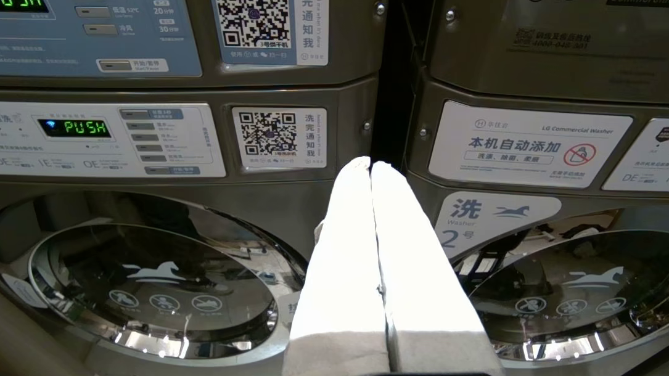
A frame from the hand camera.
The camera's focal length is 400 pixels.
point (260, 94) vs point (10, 324) nearer:
Point (260, 94).
depth excess of point (507, 322) over point (29, 219):
21.0 centimeters.
foreground pick, point (166, 22) vs point (21, 214):
Point (166, 22).
point (573, 63) depth value:
37.2 centimeters.
Euclidean distance point (29, 219) to point (260, 94):
41.9 centimeters.
point (166, 22) to point (573, 63) dist:
36.3 centimeters.
